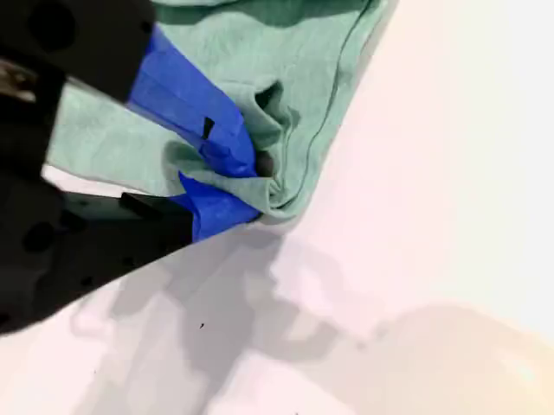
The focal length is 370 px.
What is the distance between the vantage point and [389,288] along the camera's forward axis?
0.403 feet

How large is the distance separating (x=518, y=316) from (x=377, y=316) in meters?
0.039

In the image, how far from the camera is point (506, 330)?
10.7 centimetres

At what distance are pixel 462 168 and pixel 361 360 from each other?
0.076 metres

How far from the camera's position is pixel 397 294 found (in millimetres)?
121

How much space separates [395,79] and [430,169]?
0.126 ft

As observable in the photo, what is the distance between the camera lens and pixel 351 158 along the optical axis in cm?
13.5

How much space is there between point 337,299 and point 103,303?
0.130 metres

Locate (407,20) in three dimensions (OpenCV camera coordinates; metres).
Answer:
(0.039, -0.070, 0.133)

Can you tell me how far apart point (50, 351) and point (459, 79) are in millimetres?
244

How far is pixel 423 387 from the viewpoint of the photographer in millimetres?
114

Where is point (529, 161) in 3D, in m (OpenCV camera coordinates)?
(0.067, -0.012, 0.110)

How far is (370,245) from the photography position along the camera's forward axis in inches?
5.03

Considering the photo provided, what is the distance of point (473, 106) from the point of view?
0.119m

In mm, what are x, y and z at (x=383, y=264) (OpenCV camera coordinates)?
(29, 24, 125)

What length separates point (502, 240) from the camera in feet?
0.362

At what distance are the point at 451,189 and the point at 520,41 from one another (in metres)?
0.054

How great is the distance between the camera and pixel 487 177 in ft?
0.375
